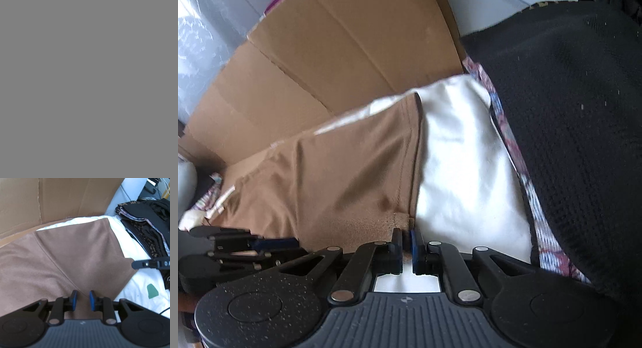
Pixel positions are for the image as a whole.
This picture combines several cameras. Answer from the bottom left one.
The z-distance from the camera to point (116, 281) is 0.177m.
The z-distance from the camera to the brown shirt near (60, 261) is 0.178m.
The z-distance from the camera to point (53, 261) is 0.176m.
